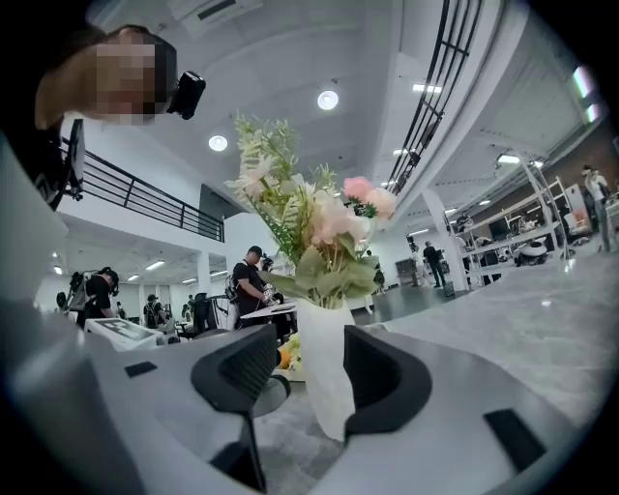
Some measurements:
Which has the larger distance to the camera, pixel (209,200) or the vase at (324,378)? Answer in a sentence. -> Between the vase at (324,378) and pixel (209,200), the one that lies farther from the camera is pixel (209,200).
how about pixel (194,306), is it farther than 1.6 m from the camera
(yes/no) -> Yes.
